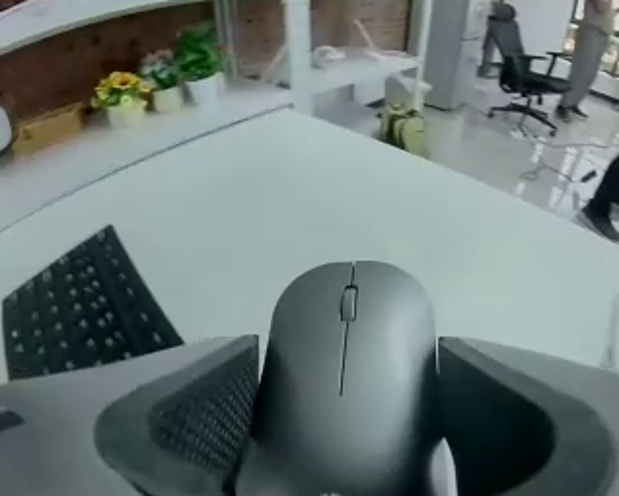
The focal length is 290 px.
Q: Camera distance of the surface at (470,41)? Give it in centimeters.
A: 184.3 centimeters
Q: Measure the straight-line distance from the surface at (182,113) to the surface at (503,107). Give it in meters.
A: 2.611 meters
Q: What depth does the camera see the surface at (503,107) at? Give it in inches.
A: 83.1 inches
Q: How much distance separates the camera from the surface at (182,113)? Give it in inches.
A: 36.6 inches
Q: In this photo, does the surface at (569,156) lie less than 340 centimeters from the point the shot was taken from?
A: yes
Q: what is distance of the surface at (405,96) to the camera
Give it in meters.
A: 1.728 meters
